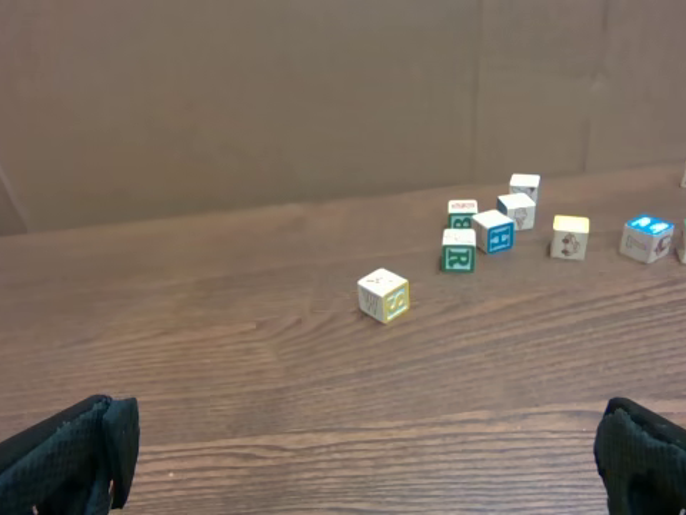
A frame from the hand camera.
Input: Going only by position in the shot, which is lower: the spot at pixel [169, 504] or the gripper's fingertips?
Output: The spot at pixel [169, 504]
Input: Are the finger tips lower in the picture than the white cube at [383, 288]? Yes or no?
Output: Yes
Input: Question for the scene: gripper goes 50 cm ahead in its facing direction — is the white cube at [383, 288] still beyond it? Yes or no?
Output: No
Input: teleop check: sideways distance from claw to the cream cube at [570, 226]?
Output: Right by 20.7 cm
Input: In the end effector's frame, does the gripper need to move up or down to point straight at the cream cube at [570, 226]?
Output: Down
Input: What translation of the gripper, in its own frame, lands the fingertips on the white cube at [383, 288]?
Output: Right by 2.8 cm / down by 11.6 cm / forward by 25.9 cm
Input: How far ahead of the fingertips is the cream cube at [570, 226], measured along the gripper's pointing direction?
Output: ~33.0 cm
